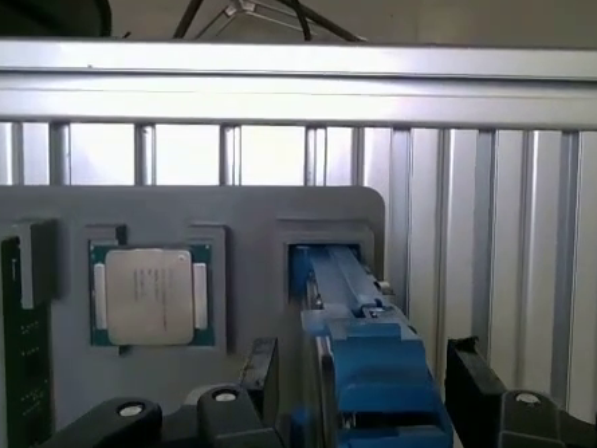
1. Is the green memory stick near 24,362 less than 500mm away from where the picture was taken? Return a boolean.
true
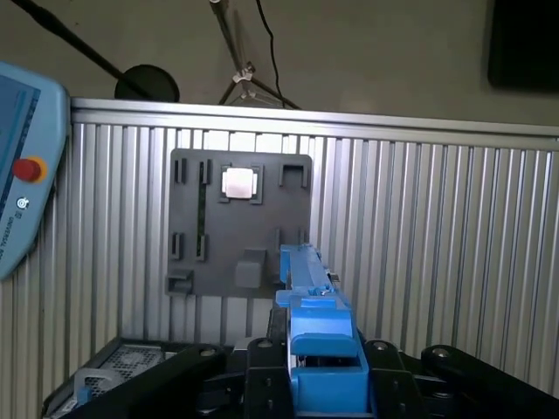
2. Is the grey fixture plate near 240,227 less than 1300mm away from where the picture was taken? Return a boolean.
true
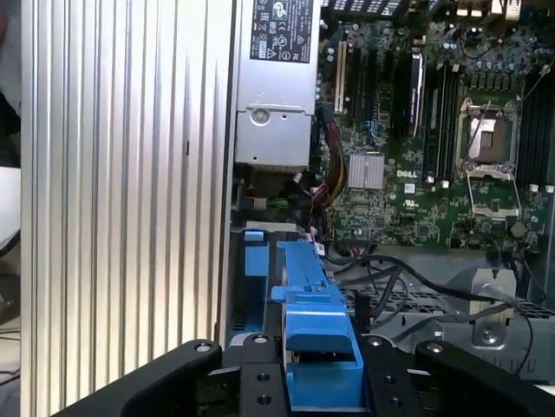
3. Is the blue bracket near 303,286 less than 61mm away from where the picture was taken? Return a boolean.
false
